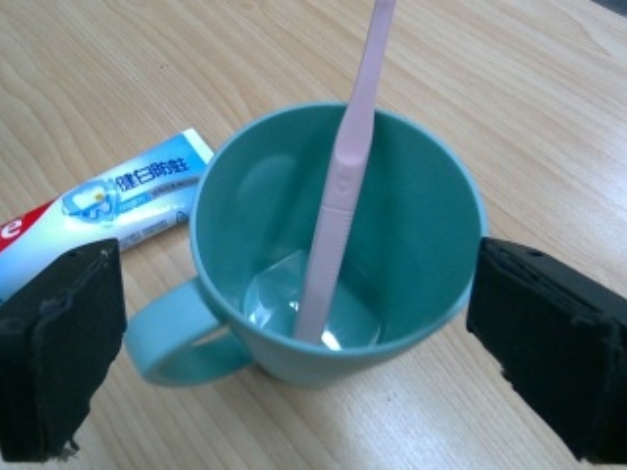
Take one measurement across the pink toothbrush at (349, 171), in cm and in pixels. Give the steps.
Actual span ≈ 1.1 cm
Endpoints: (330, 167), (363, 174)
Span in the image = √((363 - 330)² + (174 - 167)²) = 34 px
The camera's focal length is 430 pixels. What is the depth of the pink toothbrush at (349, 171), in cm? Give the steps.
Depth = focal length × actual span / span in the image = 430 × 1.1 / 34 = 13.9 cm
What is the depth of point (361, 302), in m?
0.210
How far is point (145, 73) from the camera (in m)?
0.305
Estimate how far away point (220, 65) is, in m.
0.305
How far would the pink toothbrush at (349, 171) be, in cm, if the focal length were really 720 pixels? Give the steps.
Depth = focal length × actual span / span in the image = 720 × 1.1 / 34 = 23.3 cm
